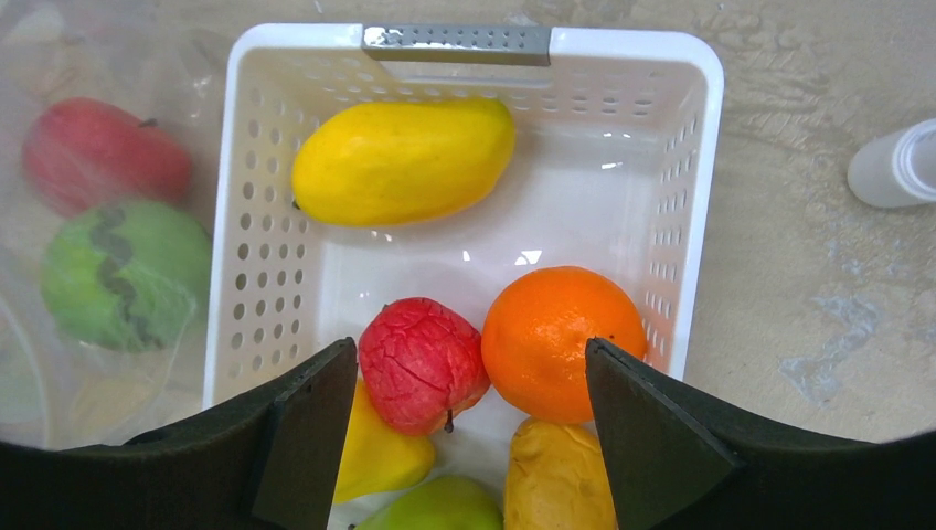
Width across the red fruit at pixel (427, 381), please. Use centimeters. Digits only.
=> 6.3
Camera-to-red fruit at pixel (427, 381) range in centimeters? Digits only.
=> 22.1
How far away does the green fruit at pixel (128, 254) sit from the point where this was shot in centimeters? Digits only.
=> 22.9
